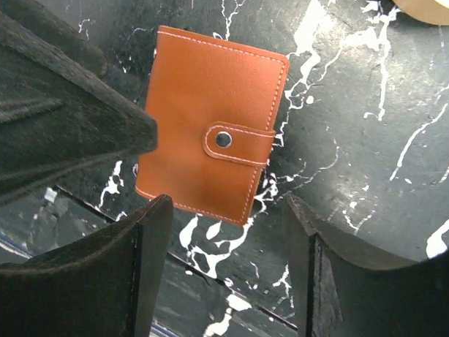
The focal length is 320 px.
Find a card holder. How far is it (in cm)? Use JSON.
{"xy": [217, 79], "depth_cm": 17.6}
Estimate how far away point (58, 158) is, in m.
0.10
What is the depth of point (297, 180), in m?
0.21
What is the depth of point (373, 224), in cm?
20.7
